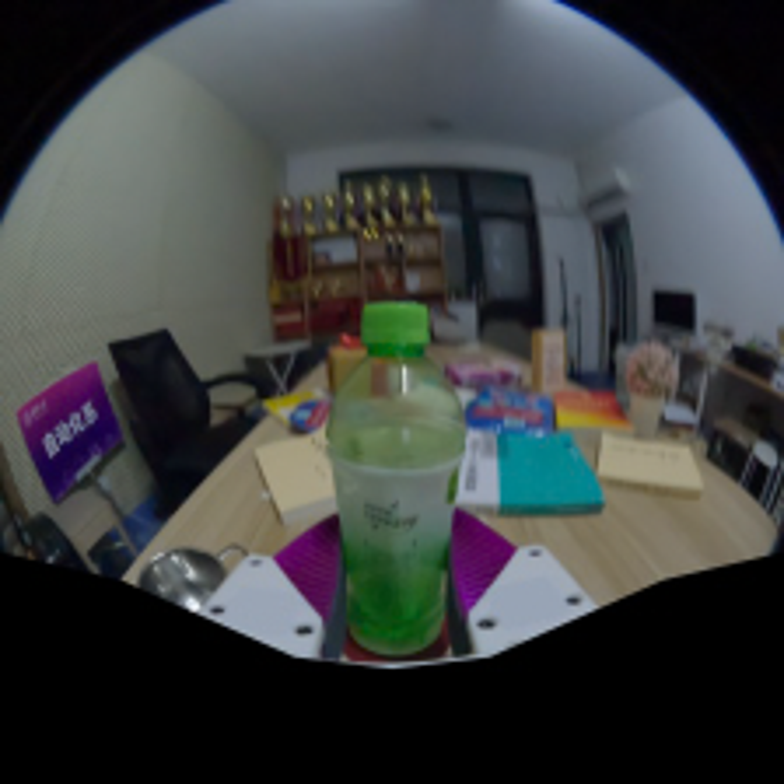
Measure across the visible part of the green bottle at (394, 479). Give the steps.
Actual size ≈ 4.0 cm
Edges: (337, 479), (456, 479)
Size in the image = 456 - 337 = 119 px
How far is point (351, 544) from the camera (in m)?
0.105
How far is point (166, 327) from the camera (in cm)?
139.7
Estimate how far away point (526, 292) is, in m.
3.109
